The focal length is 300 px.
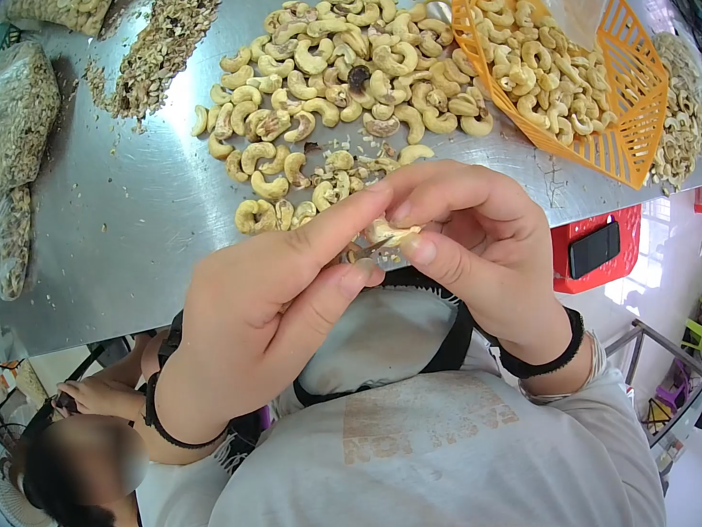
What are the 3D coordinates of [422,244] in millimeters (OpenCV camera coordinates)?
(28, -7, 112)

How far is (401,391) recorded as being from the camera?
20.3cm

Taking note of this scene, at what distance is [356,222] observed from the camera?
0.345 feet

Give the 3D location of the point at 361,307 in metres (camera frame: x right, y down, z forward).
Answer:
(0.012, 0.047, 0.320)

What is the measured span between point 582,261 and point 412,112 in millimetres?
494

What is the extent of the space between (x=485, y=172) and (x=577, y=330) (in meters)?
0.159

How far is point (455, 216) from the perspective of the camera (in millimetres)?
143

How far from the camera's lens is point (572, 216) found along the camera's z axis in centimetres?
21.7

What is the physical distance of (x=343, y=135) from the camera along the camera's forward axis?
19.8cm

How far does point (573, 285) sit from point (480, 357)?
376 millimetres

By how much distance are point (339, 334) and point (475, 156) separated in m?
0.206

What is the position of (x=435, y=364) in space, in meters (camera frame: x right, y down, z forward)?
(0.078, 0.094, 0.256)

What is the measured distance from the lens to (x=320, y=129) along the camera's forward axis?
19.7 centimetres

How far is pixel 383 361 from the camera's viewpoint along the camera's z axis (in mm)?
258

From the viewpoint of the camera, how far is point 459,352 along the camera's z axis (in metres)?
0.274

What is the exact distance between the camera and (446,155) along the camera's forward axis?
0.201 m

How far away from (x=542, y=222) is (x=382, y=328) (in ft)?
0.659
